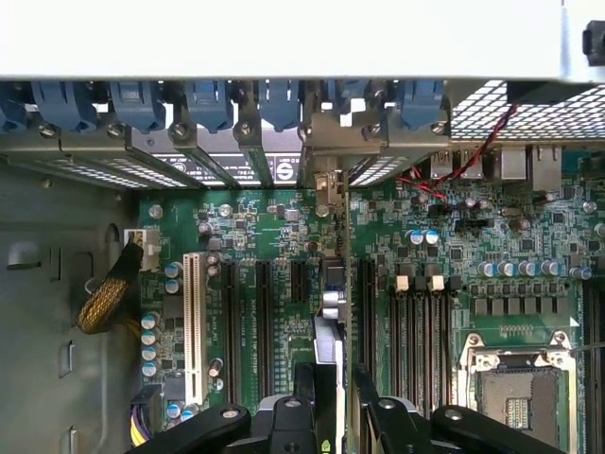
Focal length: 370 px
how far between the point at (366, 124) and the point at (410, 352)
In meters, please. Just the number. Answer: 0.160
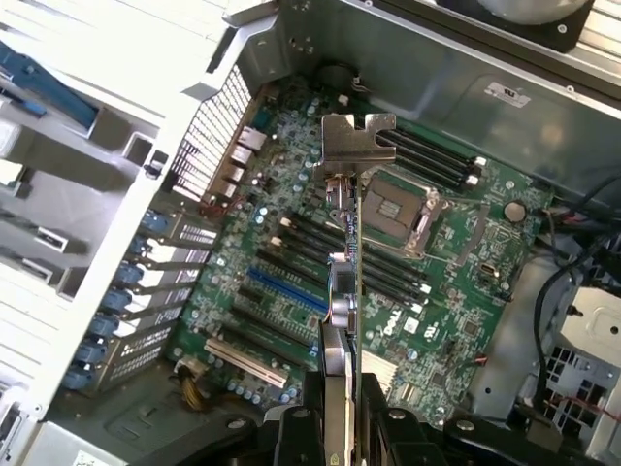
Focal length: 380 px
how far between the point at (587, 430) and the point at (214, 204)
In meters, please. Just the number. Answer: 0.363
